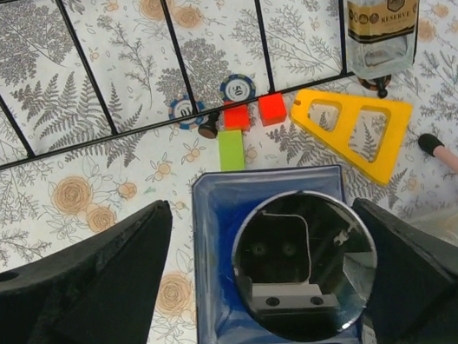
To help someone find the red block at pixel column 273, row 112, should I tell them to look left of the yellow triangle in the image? yes
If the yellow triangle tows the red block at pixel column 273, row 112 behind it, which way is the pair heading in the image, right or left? right
